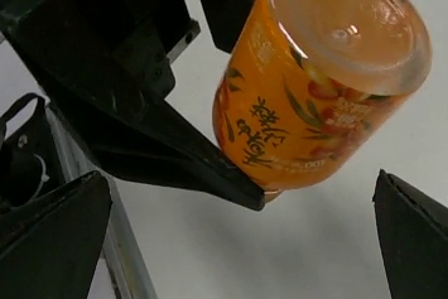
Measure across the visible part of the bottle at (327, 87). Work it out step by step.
Actual size ~ 5.8 cm
Endpoints: (251, 12), (372, 132)
Size in the image = sqrt((372 - 251)**2 + (132 - 12)**2) = 170 px
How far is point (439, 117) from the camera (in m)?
0.401
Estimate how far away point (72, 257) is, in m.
0.120
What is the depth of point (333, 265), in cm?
38.9
